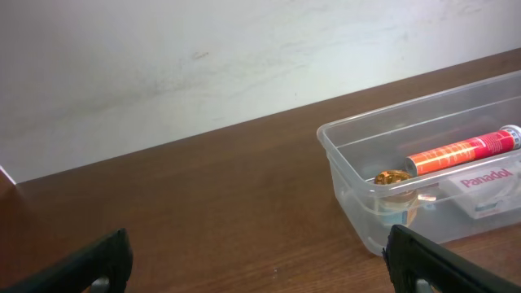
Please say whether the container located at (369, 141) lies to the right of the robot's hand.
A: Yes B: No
A
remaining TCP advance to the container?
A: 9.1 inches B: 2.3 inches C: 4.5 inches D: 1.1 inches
A
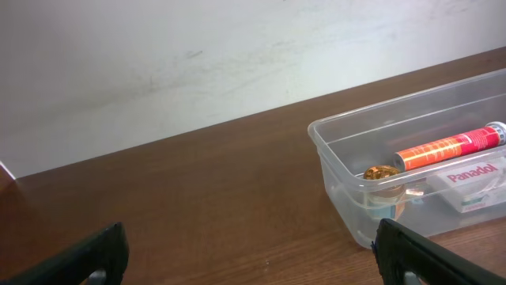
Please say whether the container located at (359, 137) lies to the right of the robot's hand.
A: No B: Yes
B
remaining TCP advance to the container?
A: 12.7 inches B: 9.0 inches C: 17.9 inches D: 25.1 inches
B
